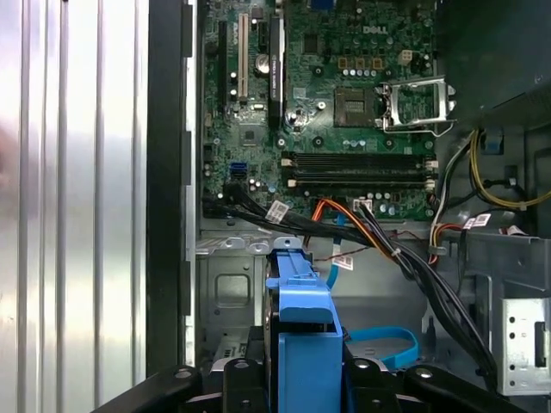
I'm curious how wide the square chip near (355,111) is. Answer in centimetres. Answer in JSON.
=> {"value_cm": 4}
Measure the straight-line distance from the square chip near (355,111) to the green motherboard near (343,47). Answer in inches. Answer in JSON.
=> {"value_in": 3}
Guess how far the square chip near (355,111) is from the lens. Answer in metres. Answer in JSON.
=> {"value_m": 0.36}
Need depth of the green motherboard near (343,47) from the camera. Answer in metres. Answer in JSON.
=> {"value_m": 0.36}
